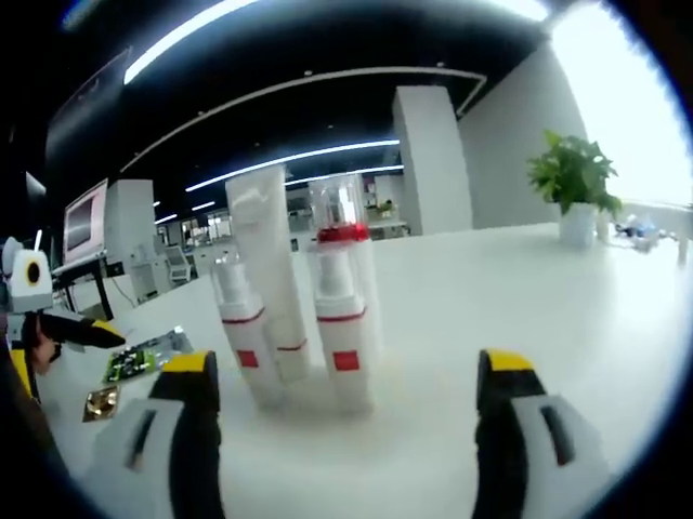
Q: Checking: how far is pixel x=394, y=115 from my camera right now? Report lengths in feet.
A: 9.0 feet
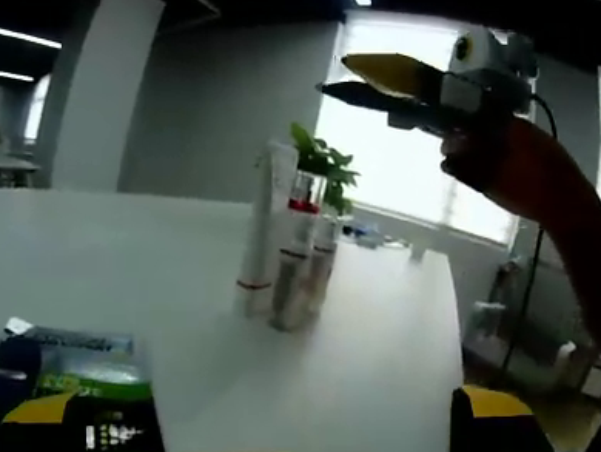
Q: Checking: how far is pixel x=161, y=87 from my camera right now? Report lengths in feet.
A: 10.3 feet
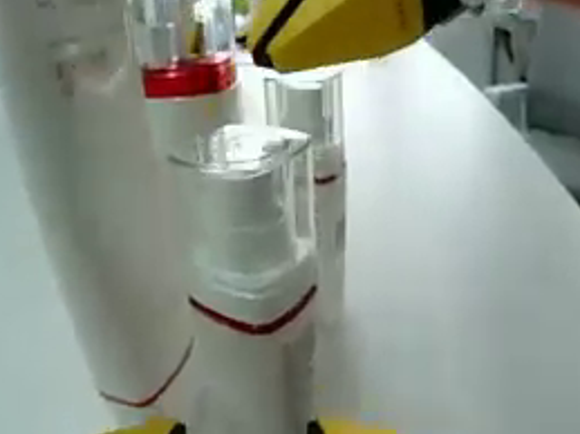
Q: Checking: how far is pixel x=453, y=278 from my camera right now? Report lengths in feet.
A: 0.8 feet
